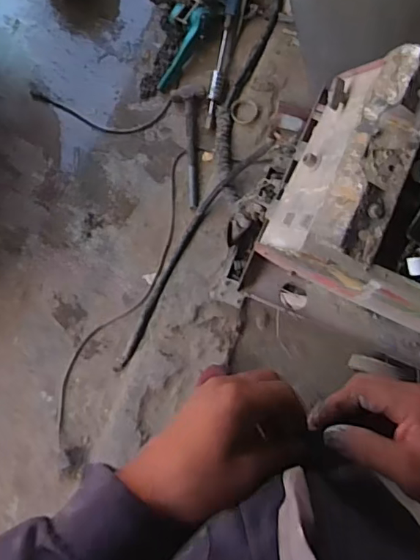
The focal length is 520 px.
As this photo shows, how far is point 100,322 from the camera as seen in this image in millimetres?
1581

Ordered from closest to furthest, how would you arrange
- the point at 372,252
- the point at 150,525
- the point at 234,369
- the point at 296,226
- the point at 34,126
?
the point at 150,525 < the point at 372,252 < the point at 296,226 < the point at 234,369 < the point at 34,126

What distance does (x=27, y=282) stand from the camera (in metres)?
1.610

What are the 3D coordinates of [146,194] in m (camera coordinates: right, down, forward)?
(-0.193, -0.270, 1.605)

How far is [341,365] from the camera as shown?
1.471 meters

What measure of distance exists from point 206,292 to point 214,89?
637 millimetres

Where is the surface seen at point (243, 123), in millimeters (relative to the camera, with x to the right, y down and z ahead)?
(106, -496, 1578)

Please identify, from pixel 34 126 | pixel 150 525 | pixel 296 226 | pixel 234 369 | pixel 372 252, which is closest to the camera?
pixel 150 525

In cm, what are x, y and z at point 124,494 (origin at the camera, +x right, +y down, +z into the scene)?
(-5.7, 14.1, 40.8)

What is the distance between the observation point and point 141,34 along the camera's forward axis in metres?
1.657

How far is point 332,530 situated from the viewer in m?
0.371

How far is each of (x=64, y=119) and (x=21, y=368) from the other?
756 millimetres

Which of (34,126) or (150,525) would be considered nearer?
(150,525)

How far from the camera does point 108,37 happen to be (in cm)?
167.6

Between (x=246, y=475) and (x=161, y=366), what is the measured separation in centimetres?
114.5

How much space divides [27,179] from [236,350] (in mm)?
835

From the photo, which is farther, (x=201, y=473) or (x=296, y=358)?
(x=296, y=358)

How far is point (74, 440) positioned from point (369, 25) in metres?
1.335

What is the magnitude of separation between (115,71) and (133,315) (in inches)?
31.18

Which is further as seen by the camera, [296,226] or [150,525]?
[296,226]

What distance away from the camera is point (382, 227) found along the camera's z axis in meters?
0.656

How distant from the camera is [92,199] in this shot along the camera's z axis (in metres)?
1.629

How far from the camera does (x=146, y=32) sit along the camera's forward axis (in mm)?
1653
